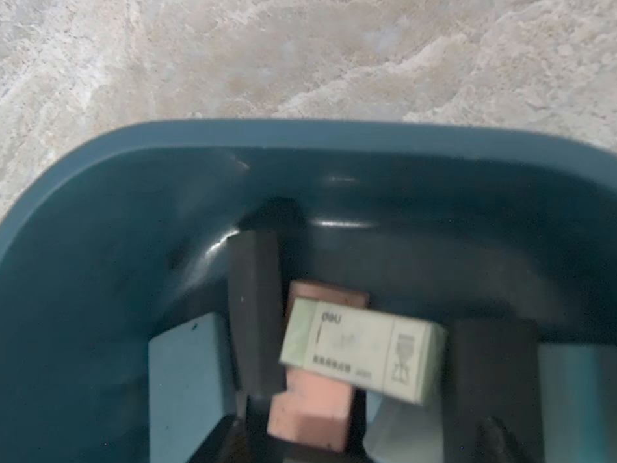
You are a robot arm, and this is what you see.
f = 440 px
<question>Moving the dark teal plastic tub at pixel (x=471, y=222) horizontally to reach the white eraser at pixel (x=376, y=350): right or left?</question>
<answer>left</answer>
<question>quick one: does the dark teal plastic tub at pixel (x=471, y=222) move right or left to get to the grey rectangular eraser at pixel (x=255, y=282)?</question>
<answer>left</answer>
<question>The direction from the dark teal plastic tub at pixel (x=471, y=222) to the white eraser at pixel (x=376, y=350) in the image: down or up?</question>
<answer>down</answer>
